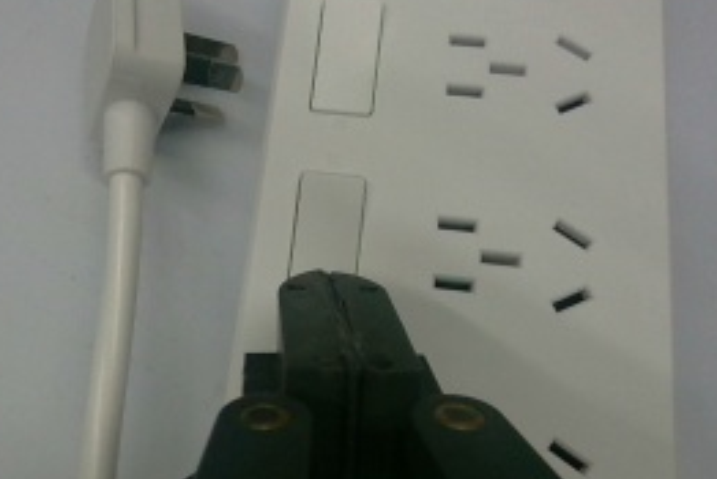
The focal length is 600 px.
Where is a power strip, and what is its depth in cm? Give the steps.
Location: (463, 184)
Opposite edges: (253, 239), (666, 239)
Size in the image = 666 - 253 = 413 px
True size ≈ 8.3 cm
Depth = focal length × true size / size in the image = 600 × 8.3 / 413 = 12.1 cm
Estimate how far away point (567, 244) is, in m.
0.118
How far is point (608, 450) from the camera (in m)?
0.109
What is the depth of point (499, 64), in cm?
12.9
